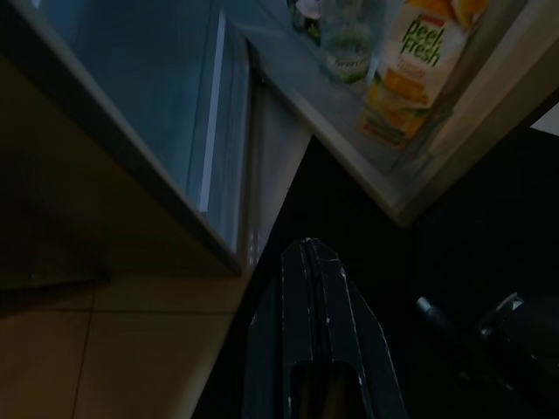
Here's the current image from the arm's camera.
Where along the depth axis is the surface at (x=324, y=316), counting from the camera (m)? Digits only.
0.074
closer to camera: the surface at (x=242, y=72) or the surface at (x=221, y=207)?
surface at (x=221, y=207)
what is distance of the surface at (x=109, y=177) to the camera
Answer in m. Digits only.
0.252
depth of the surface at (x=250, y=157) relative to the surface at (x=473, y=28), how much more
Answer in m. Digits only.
0.537
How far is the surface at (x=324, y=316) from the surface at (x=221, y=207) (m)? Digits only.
0.586
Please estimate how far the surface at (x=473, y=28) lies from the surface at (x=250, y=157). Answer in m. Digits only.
0.583
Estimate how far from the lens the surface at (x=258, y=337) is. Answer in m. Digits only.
0.075
